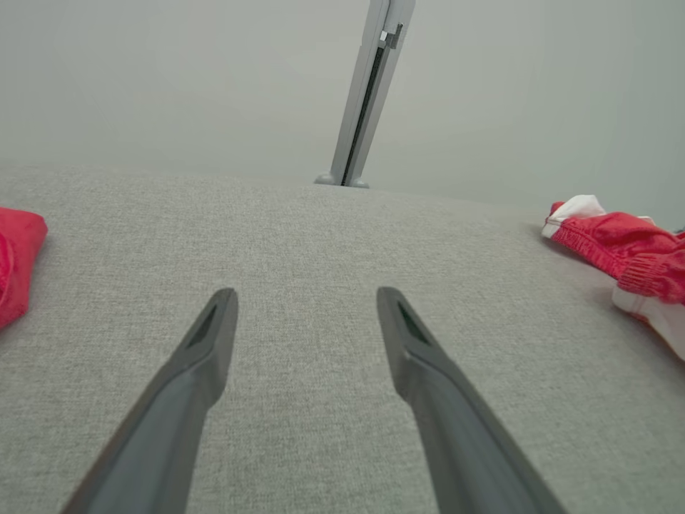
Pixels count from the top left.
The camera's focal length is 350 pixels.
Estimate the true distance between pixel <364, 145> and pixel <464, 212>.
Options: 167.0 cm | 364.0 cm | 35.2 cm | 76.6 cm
35.2 cm
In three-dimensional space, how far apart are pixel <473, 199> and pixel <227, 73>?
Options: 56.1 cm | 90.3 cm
56.1 cm
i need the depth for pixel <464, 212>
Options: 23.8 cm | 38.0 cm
38.0 cm
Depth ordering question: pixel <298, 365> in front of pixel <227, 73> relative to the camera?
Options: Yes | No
Yes
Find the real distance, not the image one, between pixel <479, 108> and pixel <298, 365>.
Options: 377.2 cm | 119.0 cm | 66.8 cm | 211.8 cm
66.8 cm
